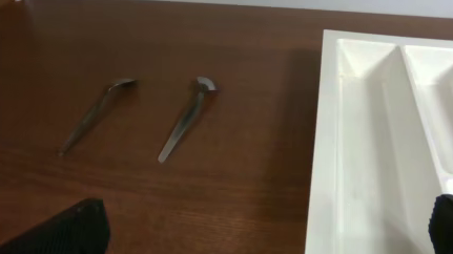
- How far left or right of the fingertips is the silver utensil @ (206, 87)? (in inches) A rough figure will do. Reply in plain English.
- Compared with the fingertips, the silver utensil @ (206, 87) sits off to the side by 3 in left.
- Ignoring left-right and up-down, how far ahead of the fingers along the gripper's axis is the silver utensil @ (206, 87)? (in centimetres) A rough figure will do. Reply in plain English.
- Looking down the gripper's axis, the fingertips are behind the silver utensil @ (206, 87) by 30 cm.
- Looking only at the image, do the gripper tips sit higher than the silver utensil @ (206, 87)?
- No.
